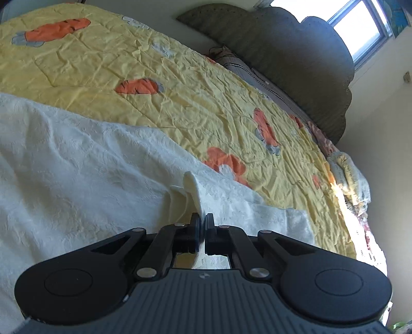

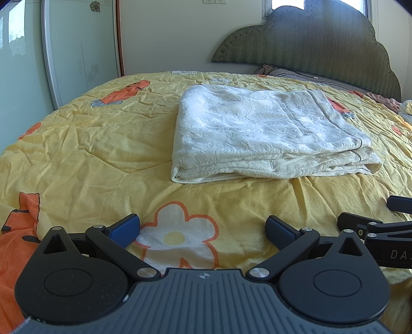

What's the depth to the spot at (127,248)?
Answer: 12.2 cm
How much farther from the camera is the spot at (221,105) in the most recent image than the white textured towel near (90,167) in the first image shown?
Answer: 12.0 cm
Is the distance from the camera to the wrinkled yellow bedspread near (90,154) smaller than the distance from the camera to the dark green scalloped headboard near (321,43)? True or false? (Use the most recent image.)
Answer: true
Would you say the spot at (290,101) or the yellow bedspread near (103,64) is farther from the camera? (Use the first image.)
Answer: the spot at (290,101)
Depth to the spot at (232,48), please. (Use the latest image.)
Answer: 116.2 cm
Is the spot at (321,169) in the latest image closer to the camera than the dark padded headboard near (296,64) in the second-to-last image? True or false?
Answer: true
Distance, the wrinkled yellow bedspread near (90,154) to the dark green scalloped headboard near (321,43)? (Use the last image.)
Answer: 165.7 cm
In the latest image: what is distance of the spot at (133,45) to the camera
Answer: 118.2 cm
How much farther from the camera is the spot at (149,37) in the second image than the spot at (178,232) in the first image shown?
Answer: 105.1 cm
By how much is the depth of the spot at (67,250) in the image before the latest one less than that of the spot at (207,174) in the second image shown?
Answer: 6.4 cm
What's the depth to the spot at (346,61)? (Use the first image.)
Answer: 111.0 cm
